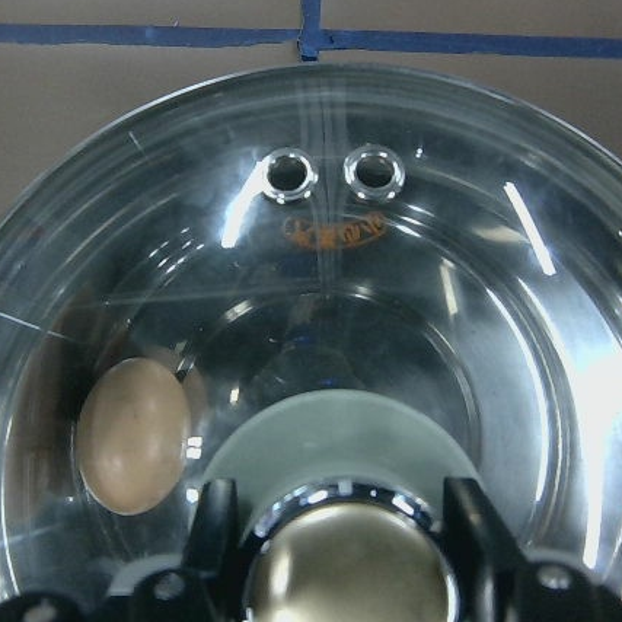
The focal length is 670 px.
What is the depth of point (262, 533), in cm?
13.2
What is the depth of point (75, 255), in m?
0.203
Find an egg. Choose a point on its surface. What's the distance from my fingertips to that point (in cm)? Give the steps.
Where the fingertips would meet: at (339, 521), depth ≈ 16.0 cm
Egg: at (130, 436), depth ≈ 24.4 cm
Forward = object depth − fingertip depth = 24.4 − 16.0 = 8.4 cm
Right of the fingertips ≈ -7.0 cm
Down from the fingertips ≈ 0.1 cm
Total distance = √(forward² + right² + down²) = √(8.4² + (-7.0)² + 0.1²) = 10.9 cm
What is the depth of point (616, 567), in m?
0.229
